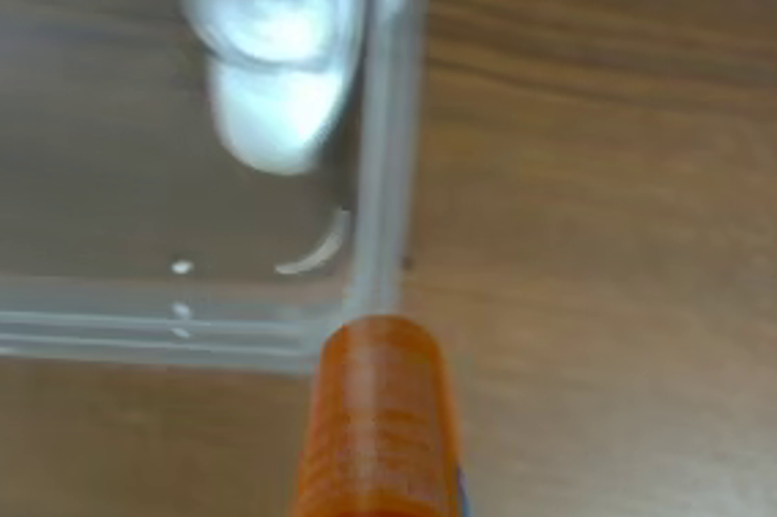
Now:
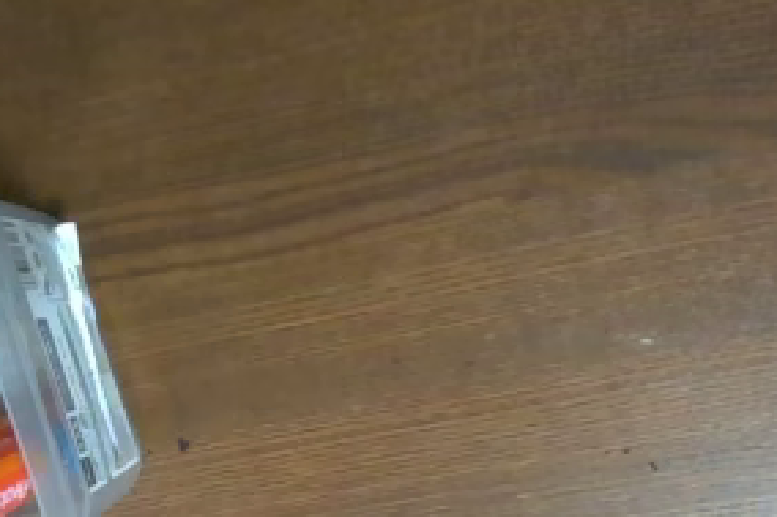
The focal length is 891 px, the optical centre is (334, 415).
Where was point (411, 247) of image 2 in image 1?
[725, 143]
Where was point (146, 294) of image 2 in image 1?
[429, 89]
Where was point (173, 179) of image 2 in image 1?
out of view
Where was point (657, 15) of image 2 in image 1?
out of view
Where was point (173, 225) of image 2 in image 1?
[488, 25]
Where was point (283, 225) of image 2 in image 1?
[604, 70]
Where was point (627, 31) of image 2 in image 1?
out of view
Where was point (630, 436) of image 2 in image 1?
out of view
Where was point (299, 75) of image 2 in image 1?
out of view
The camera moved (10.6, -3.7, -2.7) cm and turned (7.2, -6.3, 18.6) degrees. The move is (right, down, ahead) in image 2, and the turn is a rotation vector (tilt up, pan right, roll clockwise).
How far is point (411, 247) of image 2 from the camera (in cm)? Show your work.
In image 1: (725, 143)
Lens distortion: small
Without the rotation = (725, 143) rotated by (-7.2, 6.3, -18.6) degrees = (735, 124)
Disparity in x = 735 - 411 = 324 px
Pixels from centre = 735 - 334 = 401 px
Depth = (focal length * move right - pixels from centre * move ahead) / disparity = (891 * 10.6 - 401 * (-2.7)) / 324 = (9444.6 - (-1082.7)) / 324 = 10527.3 / 324 = 32.5 cm
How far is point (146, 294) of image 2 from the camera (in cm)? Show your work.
In image 1: (429, 89)
Lens distortion: small
Without the rotation = (429, 89) rotated by (-7.2, 6.3, -18.6) degrees = (433, 178)
Disparity in x = 433 - 146 = 287 px
Pixels from centre = 433 - 334 = 99 px
Depth = (focal length * move right - pixels from centre * move ahead) / disparity = (891 * 10.6 - 99 * (-2.7)) / 287 = (9444.6 - (-267.3)) / 287 = 9711.9 / 287 = 33.8 cm
